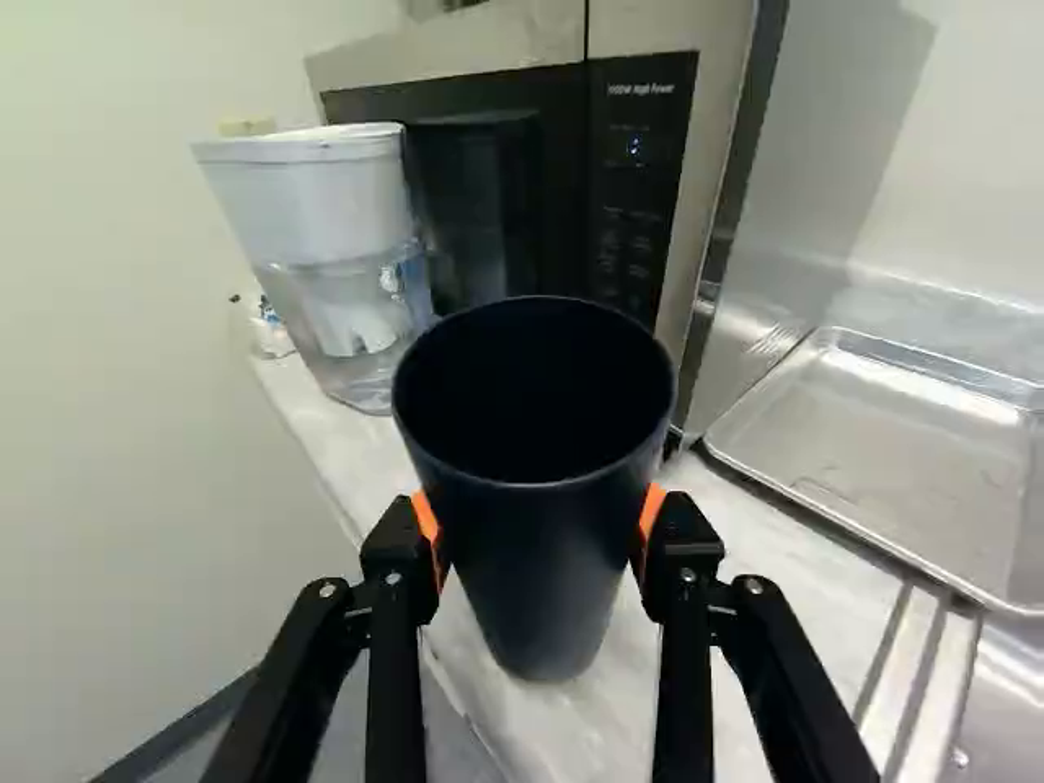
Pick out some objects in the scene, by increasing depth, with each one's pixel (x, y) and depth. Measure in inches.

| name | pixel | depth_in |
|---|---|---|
| stainless steel microwave | [599, 150] | 8.6 |
| metal baking tray | [933, 460] | 13.5 |

